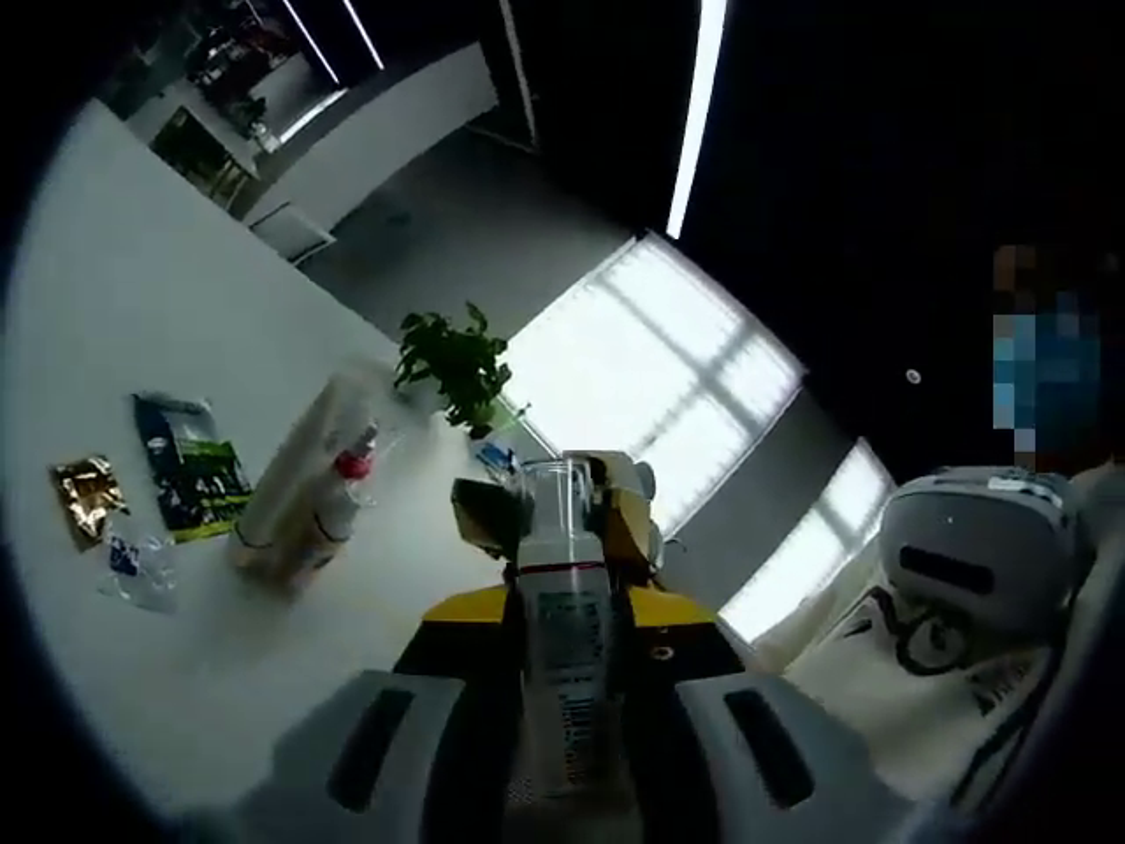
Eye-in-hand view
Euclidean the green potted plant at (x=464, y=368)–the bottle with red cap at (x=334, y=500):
0.778 m
